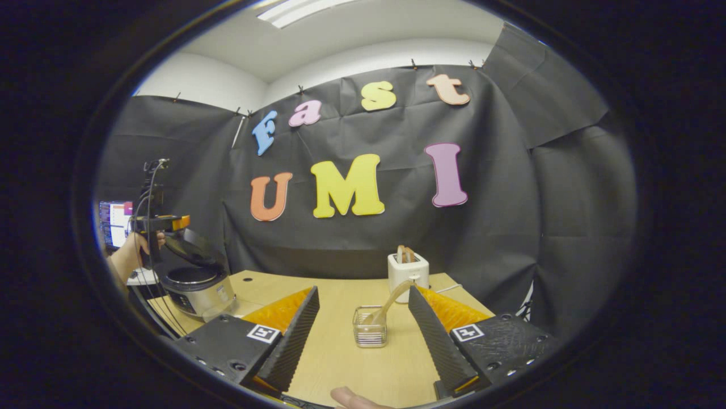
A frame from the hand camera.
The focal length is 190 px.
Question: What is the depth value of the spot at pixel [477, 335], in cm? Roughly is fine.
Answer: The spot at pixel [477, 335] sits about 6 centimeters away.

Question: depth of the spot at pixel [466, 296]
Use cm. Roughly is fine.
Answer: Approximately 53 centimeters.

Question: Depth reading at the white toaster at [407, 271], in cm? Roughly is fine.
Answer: It's 55 centimeters away.

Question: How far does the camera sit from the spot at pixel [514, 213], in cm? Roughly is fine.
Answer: Roughly 62 centimeters from the viewpoint.

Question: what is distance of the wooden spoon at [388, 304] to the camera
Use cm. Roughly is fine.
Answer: Approximately 37 centimeters.

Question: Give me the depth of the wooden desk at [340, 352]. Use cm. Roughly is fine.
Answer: The wooden desk at [340, 352] sits about 32 centimeters away.

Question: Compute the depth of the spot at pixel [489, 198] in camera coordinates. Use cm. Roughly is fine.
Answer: 67 centimeters or so.

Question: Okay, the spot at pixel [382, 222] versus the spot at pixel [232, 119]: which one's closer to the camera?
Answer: Looks like the spot at pixel [382, 222].

